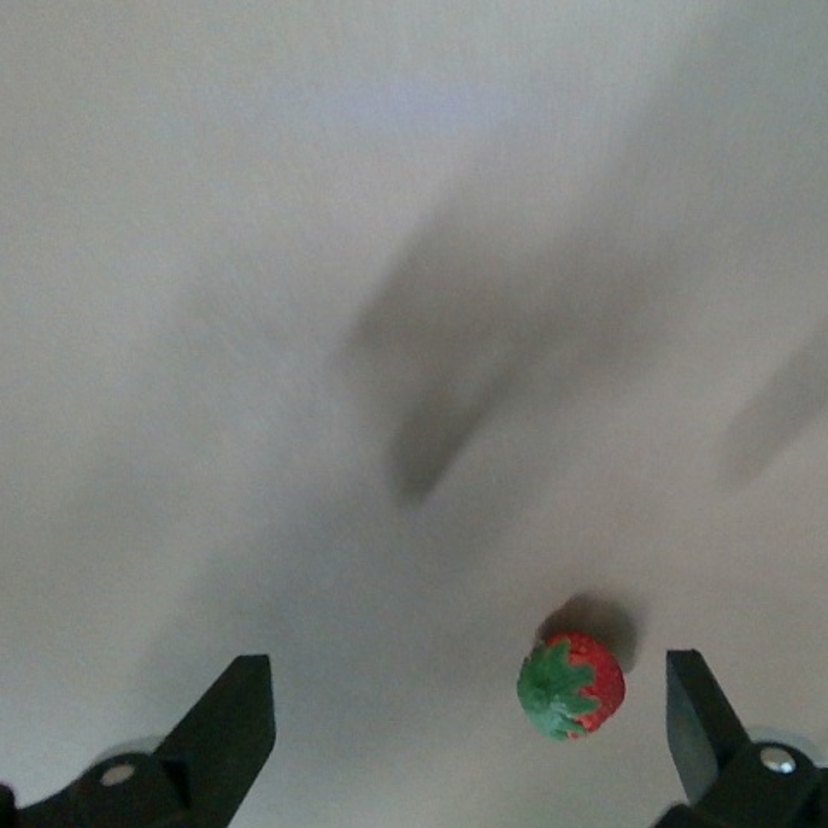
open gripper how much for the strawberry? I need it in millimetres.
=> roughly 33 mm
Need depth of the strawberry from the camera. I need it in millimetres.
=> roughly 204 mm
